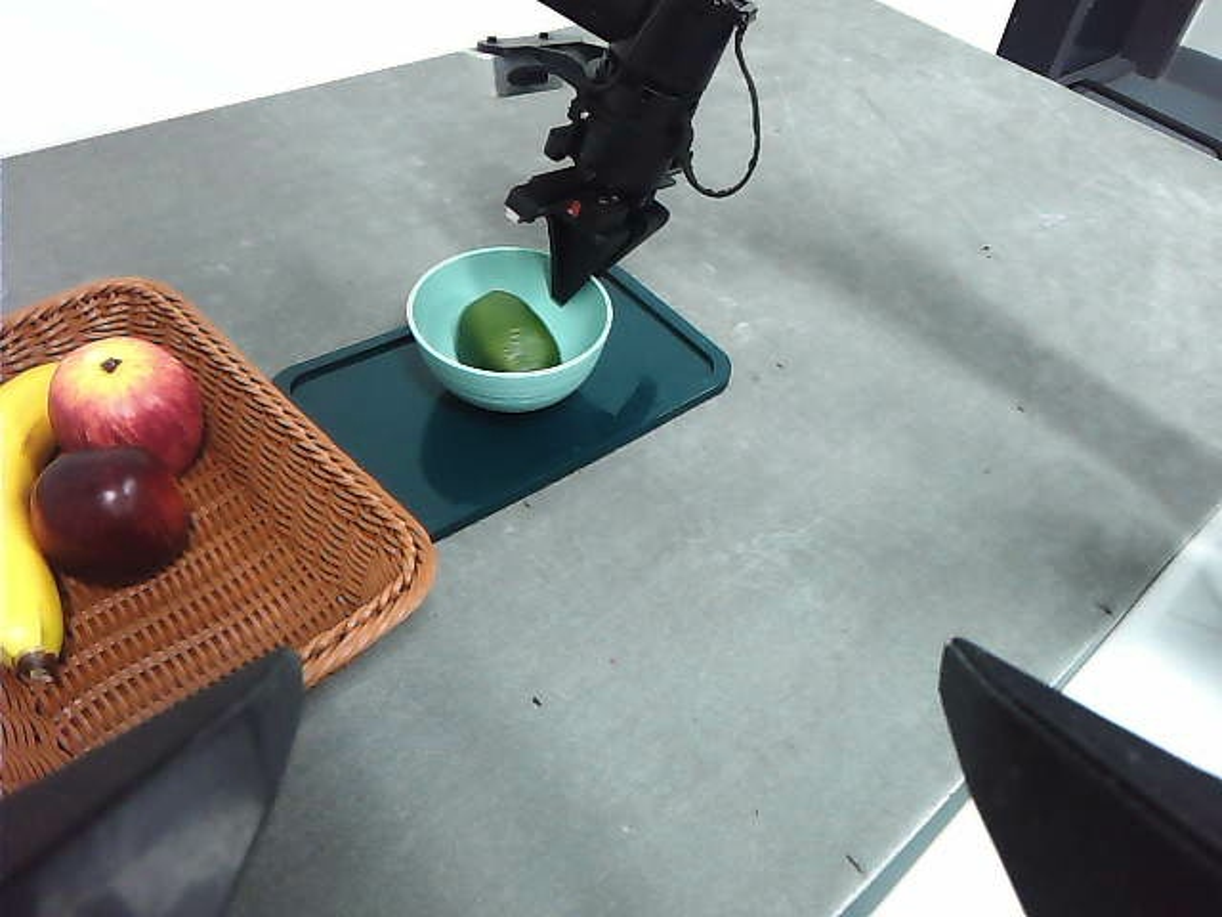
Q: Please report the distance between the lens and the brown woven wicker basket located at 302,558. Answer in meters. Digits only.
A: 0.447
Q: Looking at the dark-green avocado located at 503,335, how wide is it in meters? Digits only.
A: 0.058
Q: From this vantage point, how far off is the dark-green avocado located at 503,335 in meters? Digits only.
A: 0.529
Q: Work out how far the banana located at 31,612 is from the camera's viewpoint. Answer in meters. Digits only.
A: 0.378
